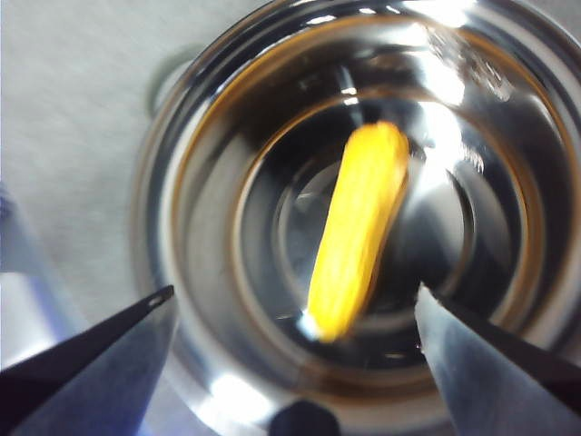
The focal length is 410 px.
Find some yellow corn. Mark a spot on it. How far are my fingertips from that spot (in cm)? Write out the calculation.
Where the fingertips would meet: at (297, 295), depth ~ 13.4 cm
Yellow corn: at (359, 227), depth ~ 23.8 cm
Forward = object depth - fingertip depth = 23.8 - 13.4 = 10.4 cm
Right of the fingertips ~ 3.6 cm
Down from the fingertips ~ -2.0 cm
Straight-line distance = sqrt(forward**2 + right**2 + down**2) = sqrt(10.4**2 + 3.6**2 + (-2.0)**2) = 11.2 cm
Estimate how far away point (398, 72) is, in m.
0.271
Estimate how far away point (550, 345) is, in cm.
20.4
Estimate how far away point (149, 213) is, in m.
0.246
